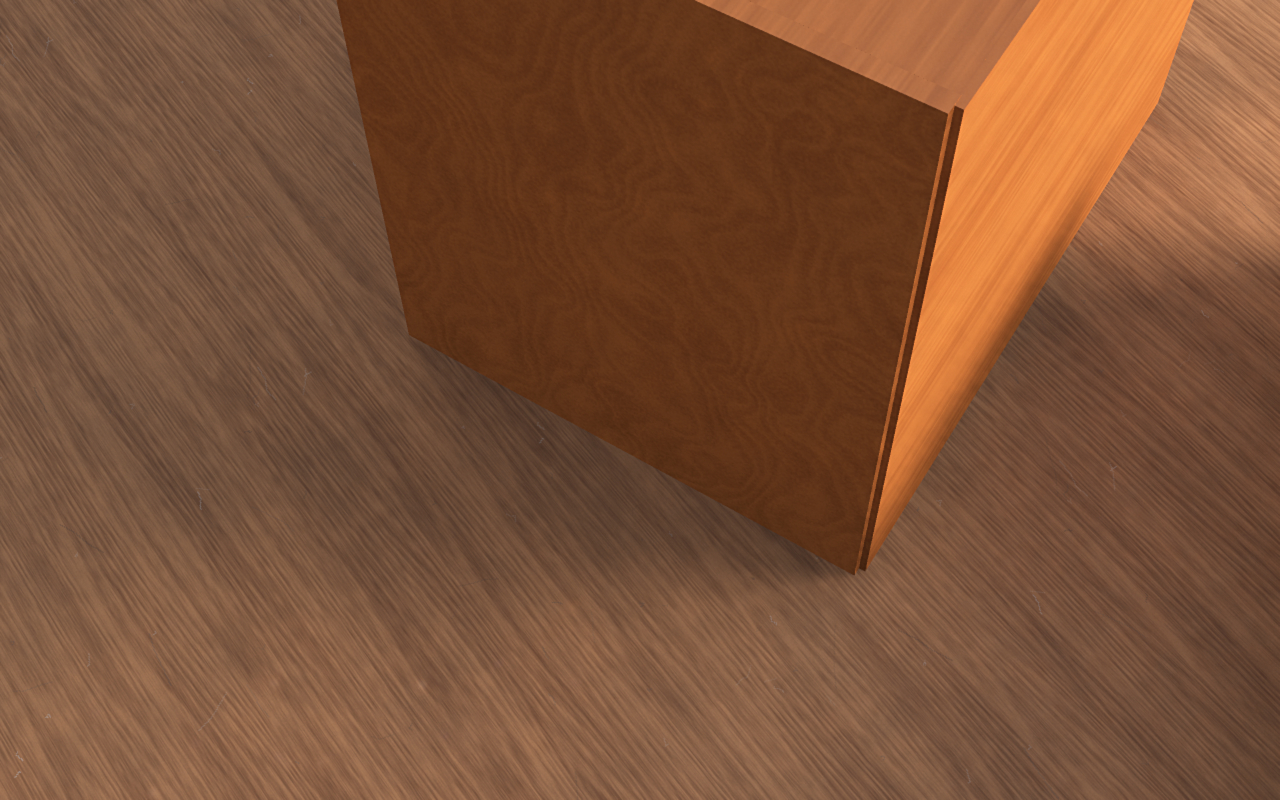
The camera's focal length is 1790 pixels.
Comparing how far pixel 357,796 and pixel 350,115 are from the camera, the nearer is pixel 357,796.
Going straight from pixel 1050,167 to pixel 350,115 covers 42.3 centimeters.
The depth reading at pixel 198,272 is 97.0 centimeters.
